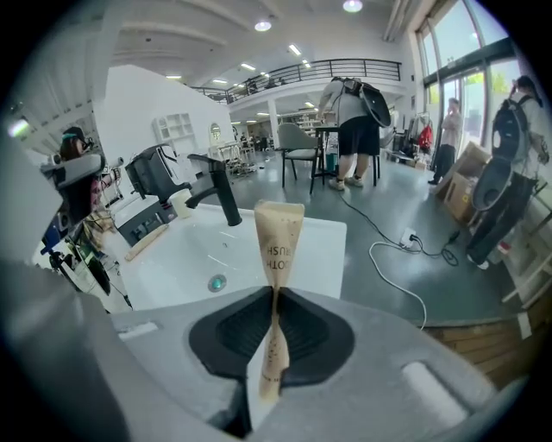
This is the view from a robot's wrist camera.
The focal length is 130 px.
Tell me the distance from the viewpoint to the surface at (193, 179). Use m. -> about 2.88 metres
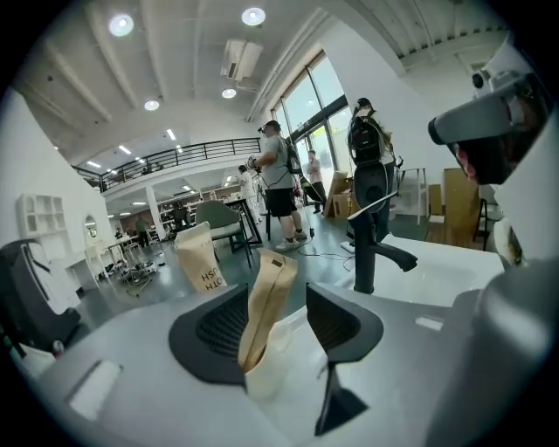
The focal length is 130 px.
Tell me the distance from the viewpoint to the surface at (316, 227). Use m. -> about 2.22 metres
